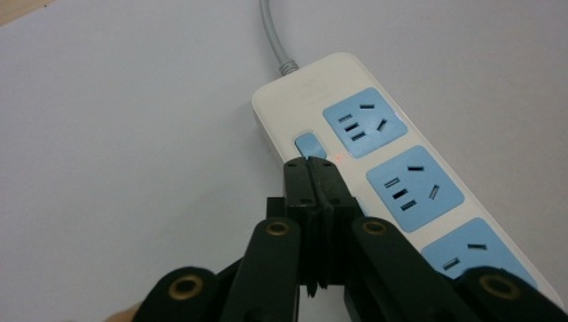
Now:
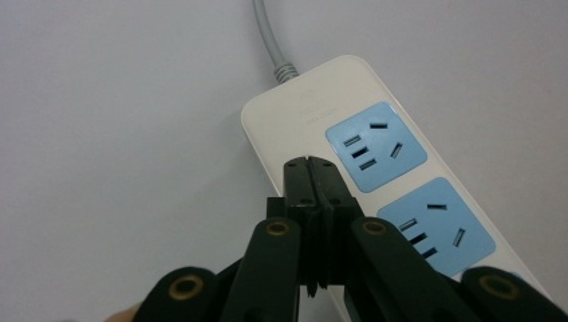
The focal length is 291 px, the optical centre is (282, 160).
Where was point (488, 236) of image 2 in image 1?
[458, 191]
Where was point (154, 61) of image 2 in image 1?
[174, 61]
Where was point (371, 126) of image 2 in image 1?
[361, 107]
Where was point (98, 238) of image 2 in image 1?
[124, 208]
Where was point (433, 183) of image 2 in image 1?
[412, 150]
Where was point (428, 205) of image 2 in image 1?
[408, 168]
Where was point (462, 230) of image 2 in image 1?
[437, 186]
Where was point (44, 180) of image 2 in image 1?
[76, 160]
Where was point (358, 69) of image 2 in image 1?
[350, 62]
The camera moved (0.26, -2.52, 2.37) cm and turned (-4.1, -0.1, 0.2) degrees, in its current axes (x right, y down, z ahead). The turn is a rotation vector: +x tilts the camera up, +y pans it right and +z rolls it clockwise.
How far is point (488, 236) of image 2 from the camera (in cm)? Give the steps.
In image 1: (458, 191)
Lens distortion: small
Without the rotation = (458, 191) rotated by (4.1, 0.1, -0.2) degrees = (458, 169)
Parallax in y = 169 − 236 = -67 px
Pixels from centre = 169 − 160 = 9 px
Depth = (focal length × move down − pixels from centre × move ahead) ÷ parallax = (291 × (-2.52) − 9 × 2.37) ÷ (-67) = (-733.32 − 21.33) ÷ (-67) = -754.65 ÷ (-67) = 11.3 cm
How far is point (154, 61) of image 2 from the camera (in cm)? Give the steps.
In image 1: (174, 61)
Lens distortion: small
Without the rotation = (174, 61) rotated by (4.1, 0.1, -0.2) degrees = (171, 38)
Parallax in y = 38 − 61 = -23 px
Pixels from centre = 38 − 160 = -122 px
Depth = (focal length × move down − pixels from centre × move ahead) ÷ parallax = (291 × (-2.52) − (-122) × 2.37) ÷ (-23) = (-733.32 − (-289.14)) ÷ (-23) = -444.18 ÷ (-23) = 19.3 cm
